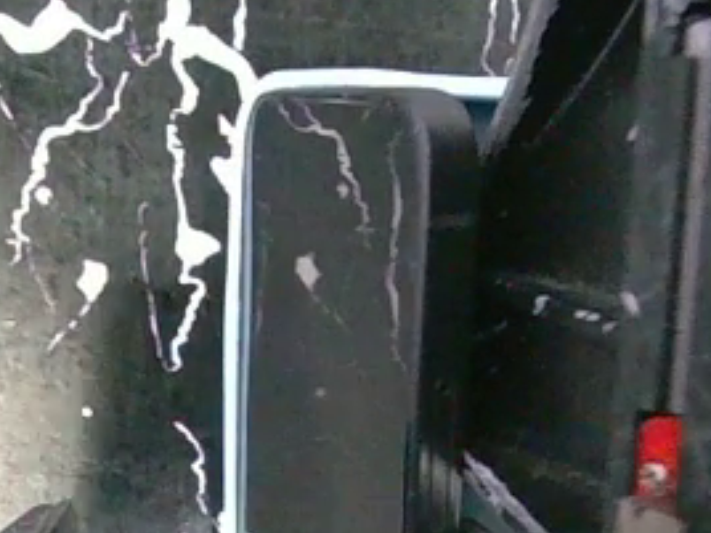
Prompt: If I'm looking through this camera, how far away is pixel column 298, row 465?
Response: 15.2 cm.

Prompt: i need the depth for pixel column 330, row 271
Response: 14.0 cm.

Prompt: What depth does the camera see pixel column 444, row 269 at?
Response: 12.4 cm.

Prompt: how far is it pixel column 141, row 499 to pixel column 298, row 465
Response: 6.3 cm.

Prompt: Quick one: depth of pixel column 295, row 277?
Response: 14.8 cm.

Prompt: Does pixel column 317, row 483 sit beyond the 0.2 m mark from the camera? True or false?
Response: False.

